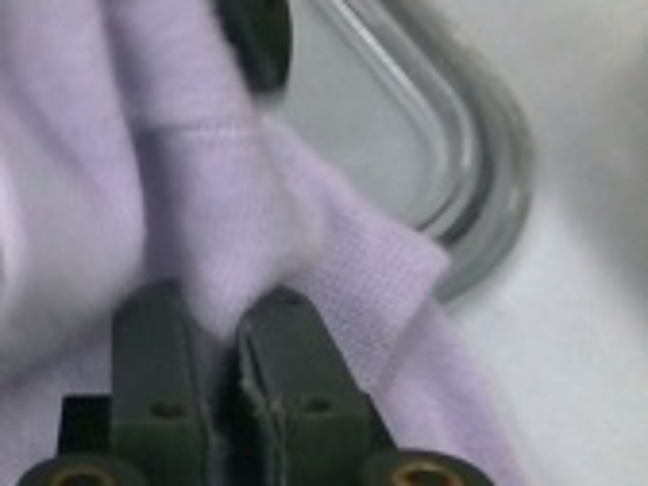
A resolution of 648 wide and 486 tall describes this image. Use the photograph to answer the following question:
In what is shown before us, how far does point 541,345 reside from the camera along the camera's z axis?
0.455ft

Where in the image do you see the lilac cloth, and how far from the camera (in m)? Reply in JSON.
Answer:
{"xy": [90, 167], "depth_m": 0.074}

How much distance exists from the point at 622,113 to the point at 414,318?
0.07 meters

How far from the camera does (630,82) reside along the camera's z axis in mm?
163

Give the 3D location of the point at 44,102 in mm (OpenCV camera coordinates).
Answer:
(-25, -13, 72)

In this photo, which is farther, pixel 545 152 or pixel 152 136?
pixel 545 152

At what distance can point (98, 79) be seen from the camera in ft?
0.24

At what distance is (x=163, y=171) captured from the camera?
0.08 m

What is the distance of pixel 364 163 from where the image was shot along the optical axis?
0.481 ft

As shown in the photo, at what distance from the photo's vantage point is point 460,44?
16.0cm

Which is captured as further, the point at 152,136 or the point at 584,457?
the point at 584,457

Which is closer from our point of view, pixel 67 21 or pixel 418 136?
pixel 67 21

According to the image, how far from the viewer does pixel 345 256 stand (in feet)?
0.35

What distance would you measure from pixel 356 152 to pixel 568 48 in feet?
0.15

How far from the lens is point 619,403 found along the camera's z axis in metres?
0.14

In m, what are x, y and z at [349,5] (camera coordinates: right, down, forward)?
(0.004, -0.043, 0.161)

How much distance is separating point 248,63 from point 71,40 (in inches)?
1.19
